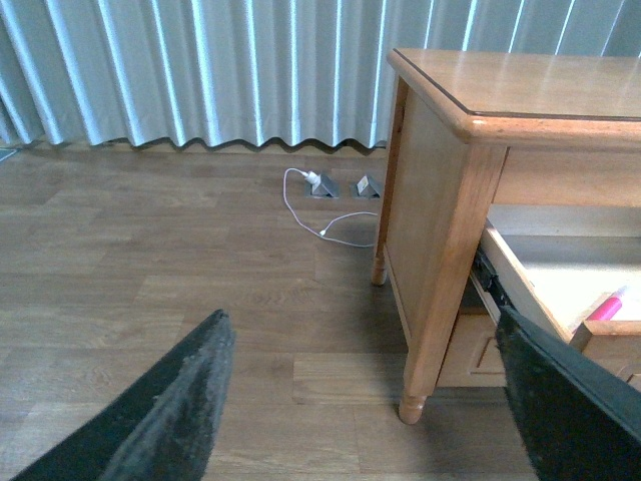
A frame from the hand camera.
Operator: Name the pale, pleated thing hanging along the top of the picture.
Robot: It is a curtain.
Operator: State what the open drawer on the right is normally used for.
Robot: A drawer is normally used for storing things.
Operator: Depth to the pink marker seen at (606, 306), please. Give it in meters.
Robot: 0.46 meters
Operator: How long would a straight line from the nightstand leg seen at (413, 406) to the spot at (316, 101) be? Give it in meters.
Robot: 1.30 meters
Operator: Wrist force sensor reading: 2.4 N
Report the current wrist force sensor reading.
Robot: The wrist force sensor reads 2.4 N.
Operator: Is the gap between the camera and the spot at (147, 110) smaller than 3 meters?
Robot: Yes
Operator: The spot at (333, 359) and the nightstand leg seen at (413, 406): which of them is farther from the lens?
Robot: The spot at (333, 359)
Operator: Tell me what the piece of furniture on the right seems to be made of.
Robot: It seems to be made of wood.
